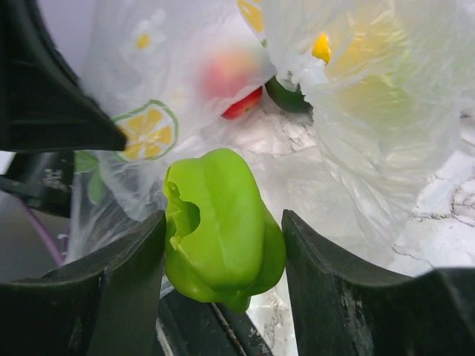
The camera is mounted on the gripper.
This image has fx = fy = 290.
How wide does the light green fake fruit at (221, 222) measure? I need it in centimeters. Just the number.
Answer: 5.1
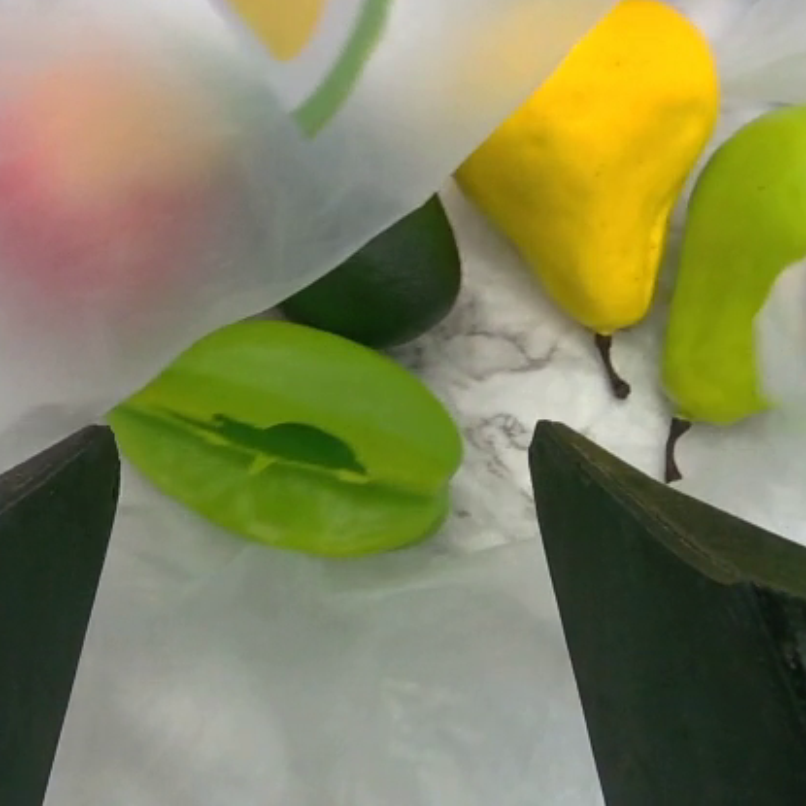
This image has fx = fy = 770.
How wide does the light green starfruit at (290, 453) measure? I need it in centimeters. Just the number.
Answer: 5.5
